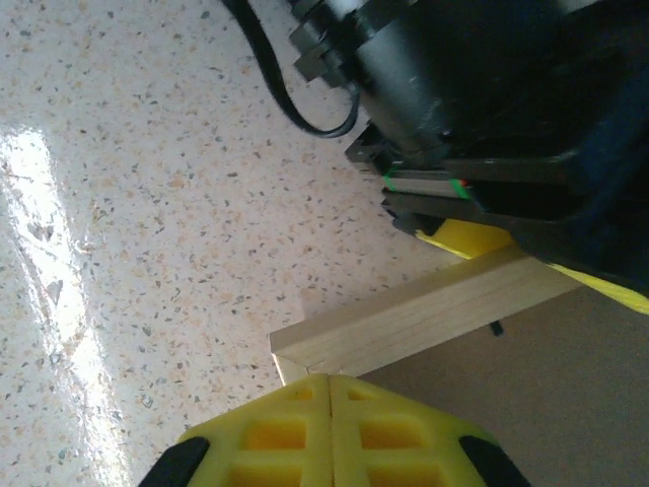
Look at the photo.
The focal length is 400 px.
How far does the camera sit from pixel column 185, row 223? Report lengths in millimeters. Roughly is fine. Answer in JSON. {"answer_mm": 173}
Pixel column 592, row 167 closer than pixel column 437, row 92? Answer in JSON. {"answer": true}
Measure how far pixel column 185, row 223 and pixel column 92, row 350 are from each other. Report lengths in millimeters. Roughly is fine. Answer in JSON. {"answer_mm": 66}
Let me know the depth of pixel column 92, row 350. Report lengths in millimeters. Roughly is fine. Answer in JSON. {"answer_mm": 166}
